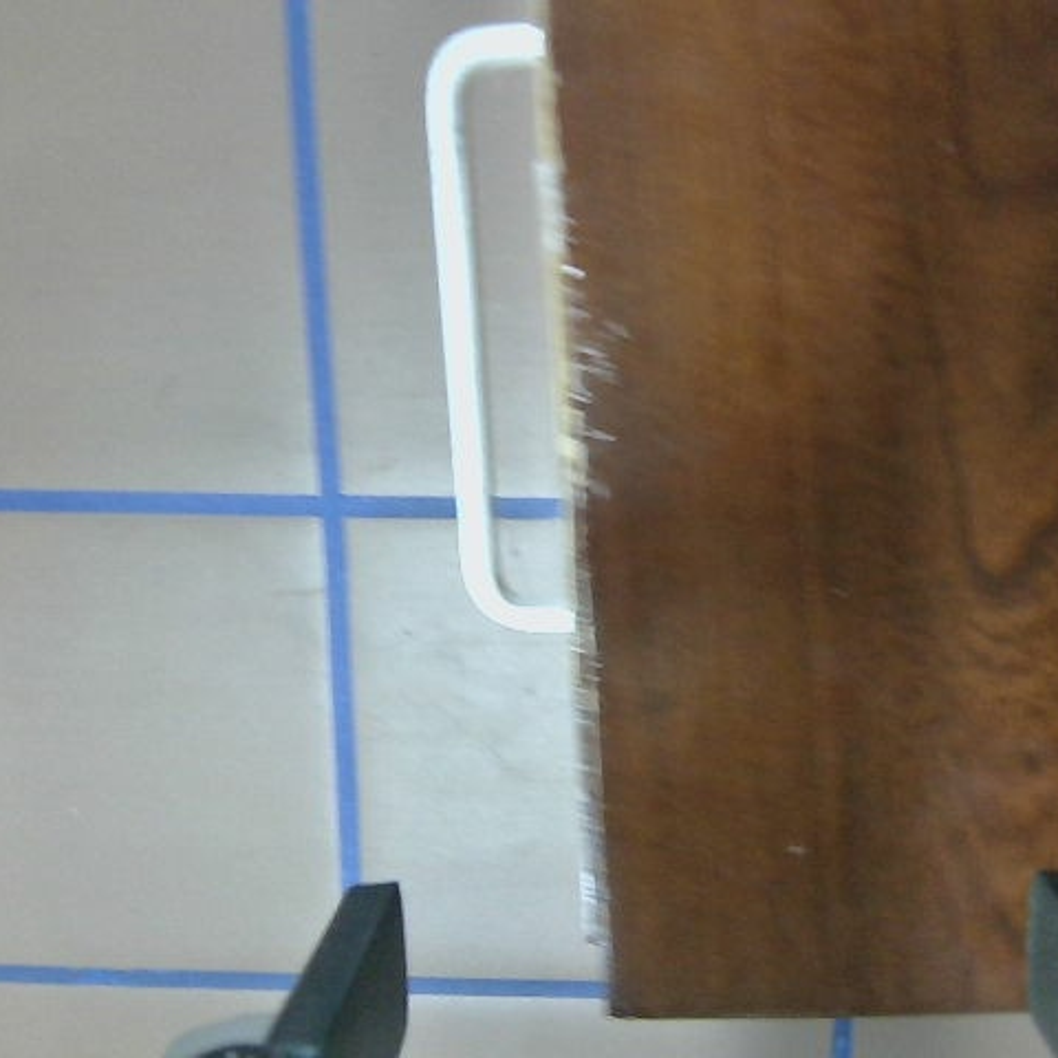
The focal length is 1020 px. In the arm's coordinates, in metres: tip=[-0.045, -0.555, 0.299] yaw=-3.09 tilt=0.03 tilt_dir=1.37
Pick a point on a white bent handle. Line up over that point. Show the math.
White bent handle: pixel (479, 49)
Where the gripper would land: (686, 714)
Error right in the picture ~ -0.073 m
Error up in the picture ~ 0.217 m
Picture right, in the arm's axes = (cos(yaw), sin(yaw)) = (cos(-3.09), sin(-3.09)) = (-0.999, -0.052)
Picture up, in the arm's axes = (-sin(yaw), cos(yaw)) = (0.052, -0.999)
Move = error right * picture right + error up * picture up = -0.073 * (-0.999, -0.052) + 0.217 * (0.052, -0.999) = (0.084, -0.213) m
Goal = tip + move = (-0.045, -0.555) + (0.084, -0.213) = (0.039, -0.768) m
Length of the move = sqrt(0.084**2 + (-0.213)**2) = 0.229 m
Lined up before the move (within 0.02 m)? 0.229 >= 0.02, so no
